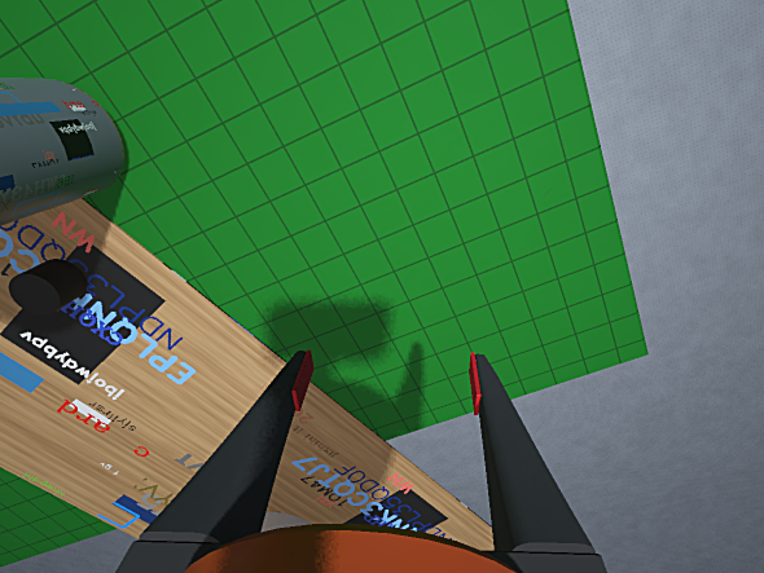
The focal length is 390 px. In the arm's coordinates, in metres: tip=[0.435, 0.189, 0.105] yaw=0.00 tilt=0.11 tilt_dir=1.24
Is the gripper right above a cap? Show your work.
Cap: at (48, 286)
Spot straight below the gripper: (398, 247)
Offset right in the image ≈ -0.180 m
Offset up in the image ≈ -0.013 m
Image right, in the arm's axes = (cos(yaw), sin(yaw)) = (cos(0.00), sin(0.00)) = (1.000, 0.000)
Image up, in the arm's axes = (-sin(yaw), cos(yaw)) = (0.000, 1.000)
Move = offset right × image right + offset up × image up = -0.180 × (1.000, 0.000) + (-0.013) × (0.000, 1.000) = (-0.180, -0.013) m
Goal = tip + move = (0.435, 0.189) + (-0.180, -0.013) = (0.255, 0.176) m
Distance to move = √((-0.180)² + (-0.013)²) = 0.180 m
Lined up (within 0.02 m)? 0.180 ≥ 0.02, so no
